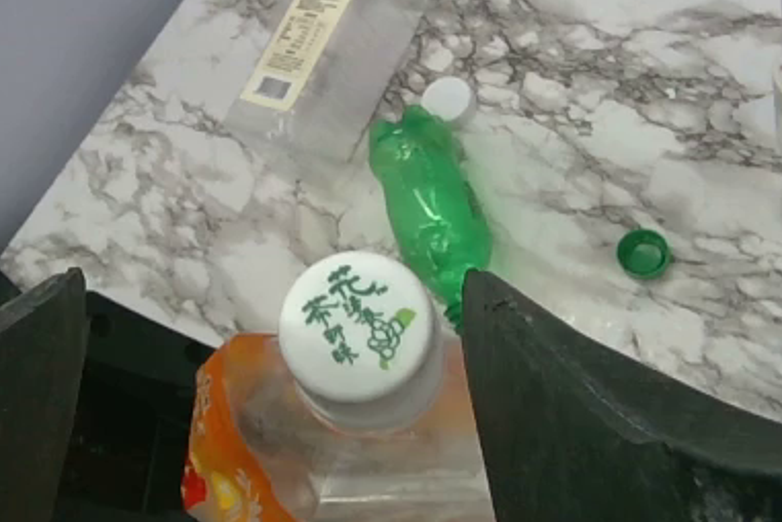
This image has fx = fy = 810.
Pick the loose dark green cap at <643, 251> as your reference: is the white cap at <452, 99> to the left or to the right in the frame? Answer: left
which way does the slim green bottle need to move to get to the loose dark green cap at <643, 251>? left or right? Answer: right
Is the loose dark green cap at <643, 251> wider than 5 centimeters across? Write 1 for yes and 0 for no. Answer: 0
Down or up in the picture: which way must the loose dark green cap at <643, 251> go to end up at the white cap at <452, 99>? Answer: up
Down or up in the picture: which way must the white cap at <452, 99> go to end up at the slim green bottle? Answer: down
